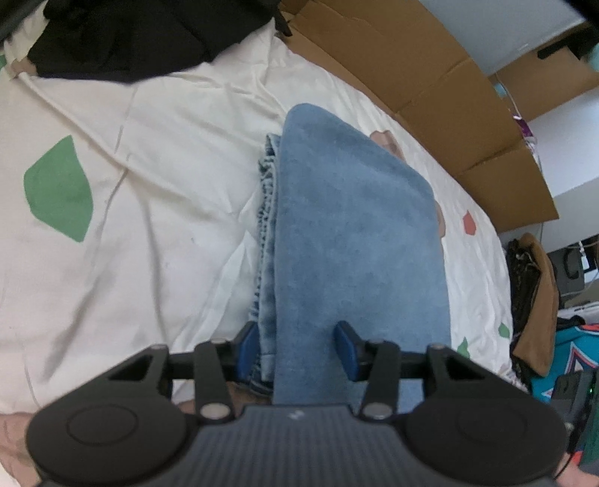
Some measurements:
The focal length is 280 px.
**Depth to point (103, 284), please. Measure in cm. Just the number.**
13.8

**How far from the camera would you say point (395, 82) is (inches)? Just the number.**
18.4

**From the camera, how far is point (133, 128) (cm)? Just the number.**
17.6

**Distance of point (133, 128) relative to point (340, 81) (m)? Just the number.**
0.359

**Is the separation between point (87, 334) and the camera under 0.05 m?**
no

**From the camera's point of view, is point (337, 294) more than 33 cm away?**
no

